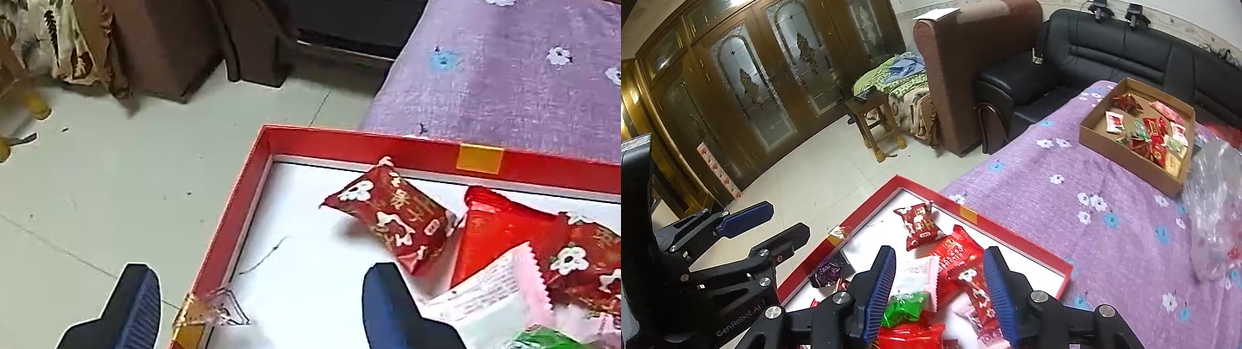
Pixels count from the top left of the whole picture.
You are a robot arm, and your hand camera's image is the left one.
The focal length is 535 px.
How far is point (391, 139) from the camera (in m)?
0.28
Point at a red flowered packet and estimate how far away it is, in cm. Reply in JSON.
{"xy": [394, 216], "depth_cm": 24.3}
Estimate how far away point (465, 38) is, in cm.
37.0
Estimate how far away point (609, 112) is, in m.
0.30
